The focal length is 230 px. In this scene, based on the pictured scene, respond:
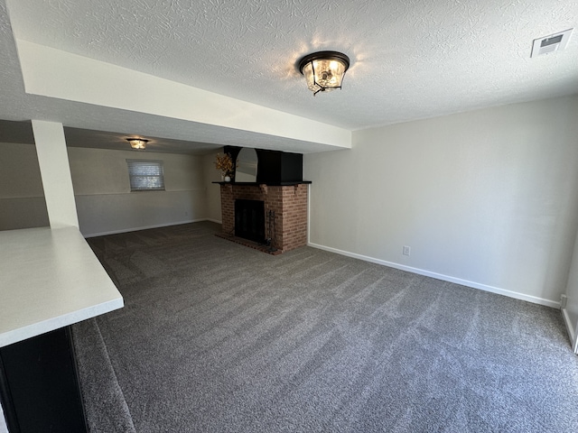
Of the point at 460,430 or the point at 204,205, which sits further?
the point at 204,205

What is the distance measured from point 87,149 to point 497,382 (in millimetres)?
7641

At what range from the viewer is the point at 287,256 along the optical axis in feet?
13.2

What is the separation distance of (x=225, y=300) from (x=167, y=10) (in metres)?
2.45

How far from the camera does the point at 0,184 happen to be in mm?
4379

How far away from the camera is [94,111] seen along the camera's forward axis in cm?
164

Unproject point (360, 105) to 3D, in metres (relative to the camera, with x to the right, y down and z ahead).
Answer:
(0.76, -1.18, 2.40)

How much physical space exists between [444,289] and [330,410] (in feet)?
7.37

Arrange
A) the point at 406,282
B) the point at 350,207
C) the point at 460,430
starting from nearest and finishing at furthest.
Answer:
1. the point at 460,430
2. the point at 406,282
3. the point at 350,207

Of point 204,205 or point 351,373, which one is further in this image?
point 204,205

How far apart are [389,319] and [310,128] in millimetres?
2397

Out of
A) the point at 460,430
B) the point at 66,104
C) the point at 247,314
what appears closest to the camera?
the point at 460,430

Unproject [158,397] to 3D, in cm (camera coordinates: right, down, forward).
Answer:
(-83, 115, 143)

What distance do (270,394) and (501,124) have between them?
344cm

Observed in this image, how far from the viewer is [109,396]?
1.43 metres

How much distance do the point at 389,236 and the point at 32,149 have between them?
7.17 metres

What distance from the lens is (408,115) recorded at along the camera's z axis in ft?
9.25

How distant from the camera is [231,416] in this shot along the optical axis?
1.33m

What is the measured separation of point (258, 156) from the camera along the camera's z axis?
4621 mm

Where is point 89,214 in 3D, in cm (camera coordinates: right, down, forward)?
(-473, -5, 536)

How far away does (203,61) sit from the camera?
147cm

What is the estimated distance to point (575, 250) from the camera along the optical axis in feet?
7.07

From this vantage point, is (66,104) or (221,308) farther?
(221,308)
